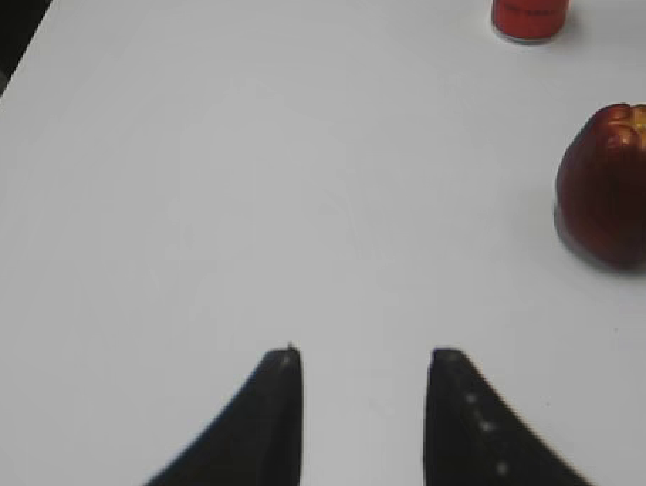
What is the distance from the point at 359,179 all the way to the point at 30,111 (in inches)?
8.98

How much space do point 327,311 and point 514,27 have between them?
0.26 meters

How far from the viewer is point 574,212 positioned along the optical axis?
0.36 m

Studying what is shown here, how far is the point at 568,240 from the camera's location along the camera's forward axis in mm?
388

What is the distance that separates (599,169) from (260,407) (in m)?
0.29

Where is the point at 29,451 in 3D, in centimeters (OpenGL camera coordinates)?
(-13.5, -9.6, -33.4)

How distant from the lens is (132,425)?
0.34m

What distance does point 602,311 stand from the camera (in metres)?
0.36

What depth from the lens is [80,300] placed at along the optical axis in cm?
38.1

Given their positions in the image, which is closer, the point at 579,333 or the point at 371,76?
the point at 579,333

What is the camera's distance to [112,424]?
1.115 ft

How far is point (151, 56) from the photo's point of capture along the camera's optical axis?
508 millimetres

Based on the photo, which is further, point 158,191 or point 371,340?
point 158,191

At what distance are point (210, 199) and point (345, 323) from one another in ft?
0.39

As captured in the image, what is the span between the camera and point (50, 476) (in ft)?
1.07

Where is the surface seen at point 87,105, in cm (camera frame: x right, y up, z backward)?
(-15.9, 9.3, -47.5)

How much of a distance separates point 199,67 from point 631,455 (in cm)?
36.4

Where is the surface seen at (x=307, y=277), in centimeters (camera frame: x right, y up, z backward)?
(-0.8, -1.9, -38.3)

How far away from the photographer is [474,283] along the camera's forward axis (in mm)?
376

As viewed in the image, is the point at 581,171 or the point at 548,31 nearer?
the point at 581,171
